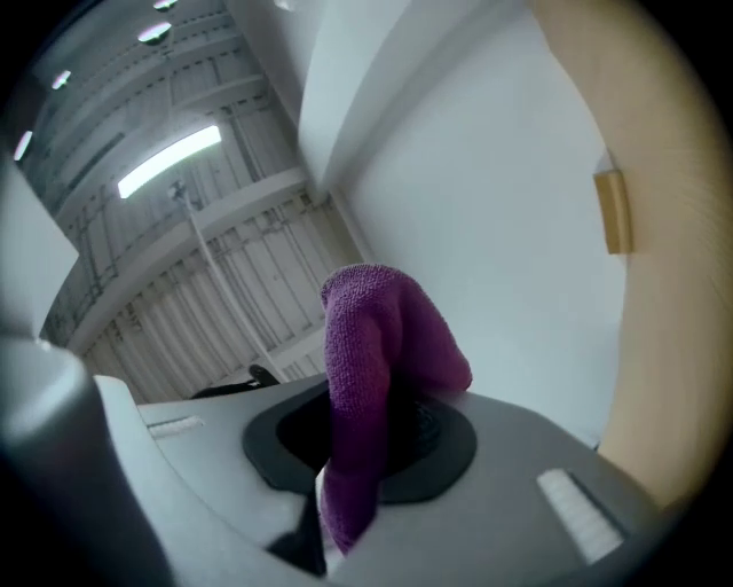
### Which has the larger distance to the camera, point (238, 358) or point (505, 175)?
Point (238, 358)

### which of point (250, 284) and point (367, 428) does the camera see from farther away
Point (250, 284)

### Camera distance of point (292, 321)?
5.8 ft

